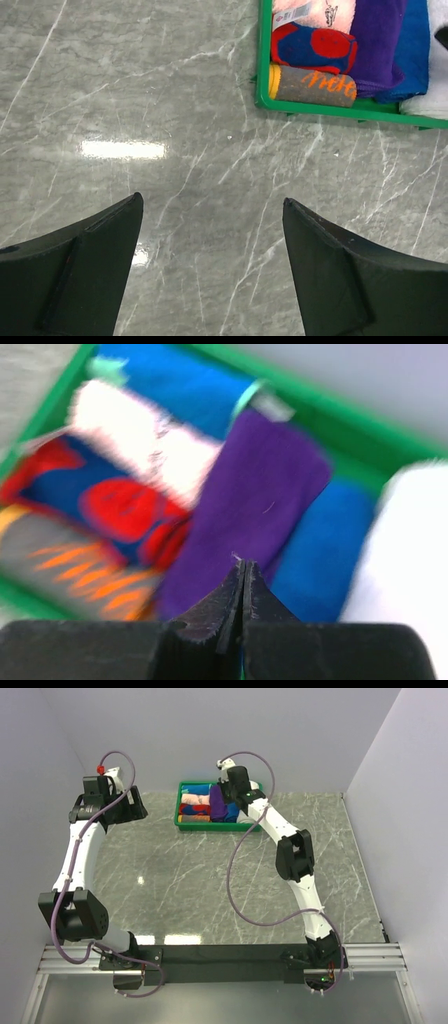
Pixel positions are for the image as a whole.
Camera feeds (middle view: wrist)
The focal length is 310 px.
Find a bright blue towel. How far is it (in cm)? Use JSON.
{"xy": [321, 548], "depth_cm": 21.6}
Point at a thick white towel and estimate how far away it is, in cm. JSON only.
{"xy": [423, 548], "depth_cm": 19.9}
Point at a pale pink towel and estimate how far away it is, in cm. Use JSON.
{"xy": [142, 438], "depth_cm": 23.2}
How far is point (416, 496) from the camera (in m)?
0.214
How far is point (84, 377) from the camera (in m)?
0.239
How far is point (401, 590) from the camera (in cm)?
19.6
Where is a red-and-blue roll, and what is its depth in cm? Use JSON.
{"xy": [110, 501], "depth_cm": 22.0}
